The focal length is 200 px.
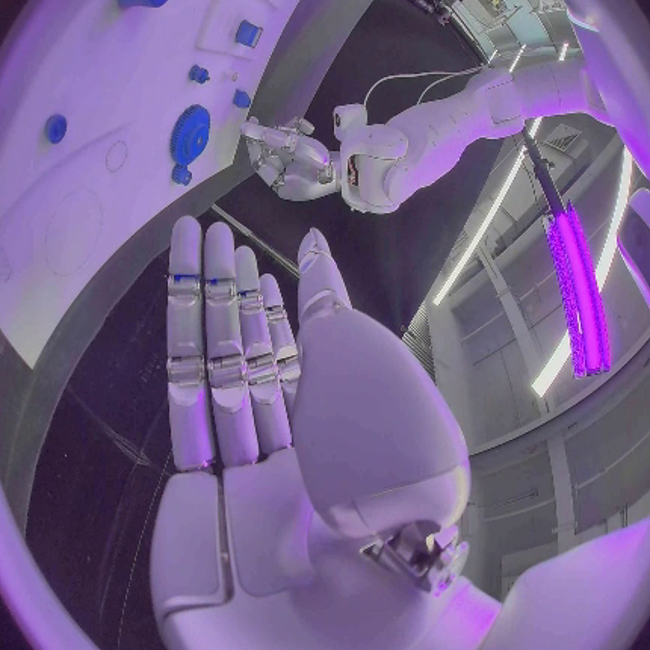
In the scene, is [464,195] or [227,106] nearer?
[227,106]

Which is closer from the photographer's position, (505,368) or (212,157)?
(212,157)

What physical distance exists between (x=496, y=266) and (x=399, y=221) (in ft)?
6.61

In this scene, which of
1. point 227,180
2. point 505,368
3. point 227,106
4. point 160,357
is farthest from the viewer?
point 505,368

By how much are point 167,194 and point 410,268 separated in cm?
129.2

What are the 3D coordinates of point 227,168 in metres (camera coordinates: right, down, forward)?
(-0.190, -0.243, 0.326)

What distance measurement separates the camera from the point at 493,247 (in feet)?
7.98

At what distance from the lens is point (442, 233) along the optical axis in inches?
44.79

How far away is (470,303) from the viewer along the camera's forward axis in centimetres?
255.6

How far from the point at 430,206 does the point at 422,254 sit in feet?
0.83

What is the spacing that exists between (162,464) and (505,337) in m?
3.39

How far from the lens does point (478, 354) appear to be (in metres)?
2.38

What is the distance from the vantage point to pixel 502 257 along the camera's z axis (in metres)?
2.29

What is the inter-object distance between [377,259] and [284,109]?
0.90 m

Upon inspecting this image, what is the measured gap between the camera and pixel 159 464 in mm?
482

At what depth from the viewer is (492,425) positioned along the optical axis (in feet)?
6.19

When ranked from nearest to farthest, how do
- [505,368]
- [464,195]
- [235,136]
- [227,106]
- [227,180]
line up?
[227,106]
[235,136]
[227,180]
[464,195]
[505,368]

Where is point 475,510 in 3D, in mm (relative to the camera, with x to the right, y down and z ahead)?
(1439, 1441, 1333)

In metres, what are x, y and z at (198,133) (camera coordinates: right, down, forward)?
(-0.144, -0.173, 0.166)

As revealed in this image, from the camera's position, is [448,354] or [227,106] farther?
[448,354]

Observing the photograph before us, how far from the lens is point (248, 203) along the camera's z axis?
96.6 centimetres

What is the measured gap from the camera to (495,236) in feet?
7.87

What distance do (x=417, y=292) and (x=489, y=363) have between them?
1953mm
